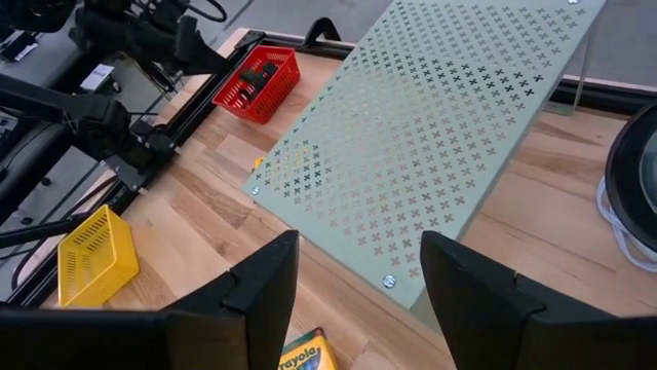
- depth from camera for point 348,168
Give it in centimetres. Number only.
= 30.8
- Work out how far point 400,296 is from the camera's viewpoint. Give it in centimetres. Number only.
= 23.1
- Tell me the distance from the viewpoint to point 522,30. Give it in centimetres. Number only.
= 30.5
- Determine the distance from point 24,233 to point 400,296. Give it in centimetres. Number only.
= 66.8
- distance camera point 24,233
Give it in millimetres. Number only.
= 571
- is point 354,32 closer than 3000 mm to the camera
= yes
